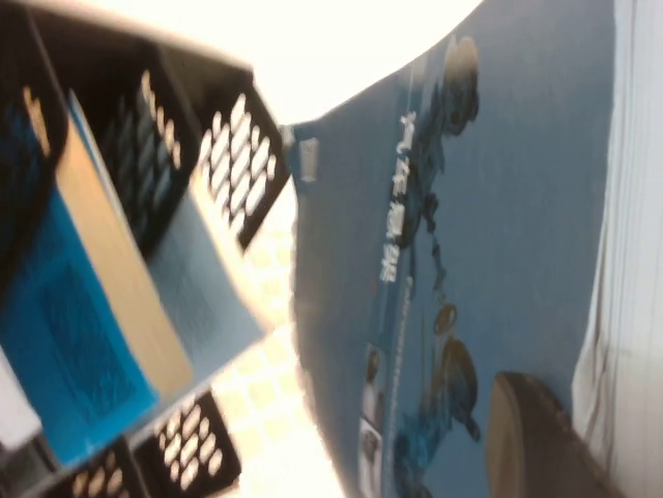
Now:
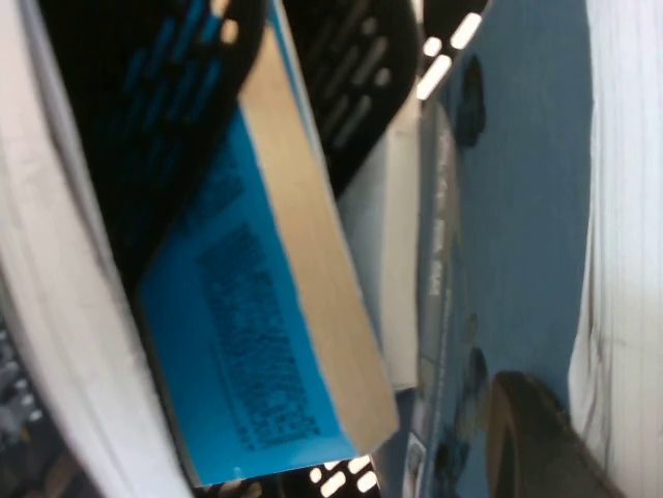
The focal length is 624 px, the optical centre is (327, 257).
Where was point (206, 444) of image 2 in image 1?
[61, 432]
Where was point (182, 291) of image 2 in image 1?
[28, 320]
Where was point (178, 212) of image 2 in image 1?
[18, 262]
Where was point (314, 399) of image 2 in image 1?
[129, 371]
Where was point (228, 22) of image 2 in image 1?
[43, 131]
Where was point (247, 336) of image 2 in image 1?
[79, 341]
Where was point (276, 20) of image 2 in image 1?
[77, 122]
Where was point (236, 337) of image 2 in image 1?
[72, 344]
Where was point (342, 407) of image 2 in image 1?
[147, 371]
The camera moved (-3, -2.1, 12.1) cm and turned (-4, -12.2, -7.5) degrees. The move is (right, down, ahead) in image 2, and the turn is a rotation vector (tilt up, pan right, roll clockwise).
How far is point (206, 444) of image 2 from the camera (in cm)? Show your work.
Match in image 1: (61, 432)
Lens distortion: small
With the camera's turn undone = (61, 432) rotated by (4, 12.2, 7.5) degrees = (194, 351)
Disparity in y = 351 - 444 = -93 px
Pixels from centre = 351 - 257 = 94 px
Depth = (focal length * move down - pixels from centre * move ahead) / disparity = (624 * (-2.1) - 94 * 12.1) / (-93) = (-1310.4 - 1137.4) / (-93) = -2447.8 / (-93) = 26.3 cm
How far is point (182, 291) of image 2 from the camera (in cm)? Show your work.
Match in image 1: (28, 320)
Lens distortion: small
With the camera's turn undone = (28, 320) rotated by (4, 12.2, 7.5) degrees = (176, 245)
Disparity in y = 245 - 291 = -46 px
Pixels from centre = 245 - 257 = -12 px
Depth = (focal length * move down - pixels from centre * move ahead) / disparity = (624 * (-2.1) - (-12) * 12.1) / (-46) = (-1310.4 - (-145.2)) / (-46) = -1165.2 / (-46) = 25.3 cm
